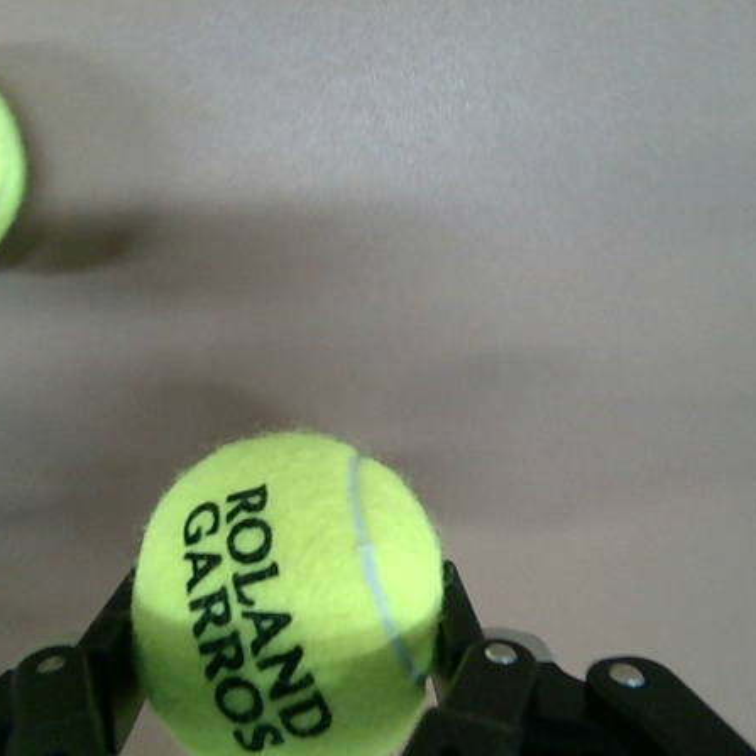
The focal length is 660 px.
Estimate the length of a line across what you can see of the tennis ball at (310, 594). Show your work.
Real size ≈ 5.9 cm
Opposite edges: (134, 594), (442, 594)
Size in the image = 442 − 134 = 308 px
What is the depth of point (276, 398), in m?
0.21
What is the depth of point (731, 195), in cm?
20.6
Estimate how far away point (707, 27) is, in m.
0.19
